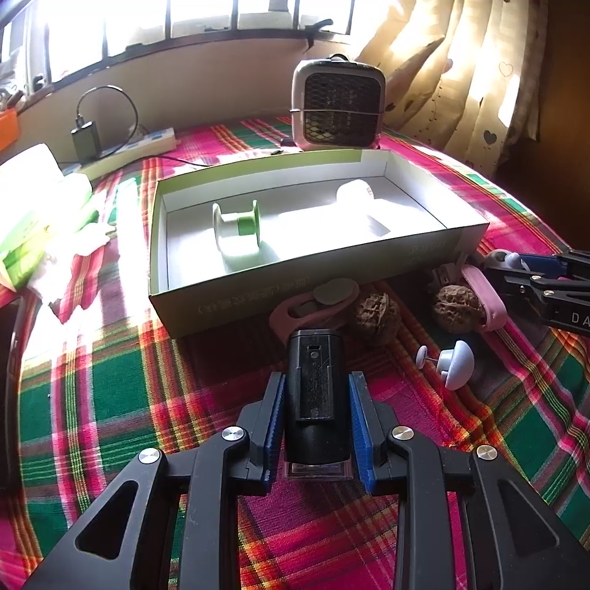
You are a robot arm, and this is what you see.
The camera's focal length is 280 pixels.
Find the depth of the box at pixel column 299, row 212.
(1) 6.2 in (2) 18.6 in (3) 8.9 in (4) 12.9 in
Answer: (3)
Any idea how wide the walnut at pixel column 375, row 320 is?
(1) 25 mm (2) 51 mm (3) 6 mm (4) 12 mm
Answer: (1)
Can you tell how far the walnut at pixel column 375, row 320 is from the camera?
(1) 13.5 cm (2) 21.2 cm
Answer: (1)
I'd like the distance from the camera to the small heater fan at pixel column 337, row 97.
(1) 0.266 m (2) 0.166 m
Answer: (1)
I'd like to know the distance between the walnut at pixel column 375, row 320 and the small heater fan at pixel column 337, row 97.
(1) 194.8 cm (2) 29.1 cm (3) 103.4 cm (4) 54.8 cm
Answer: (2)
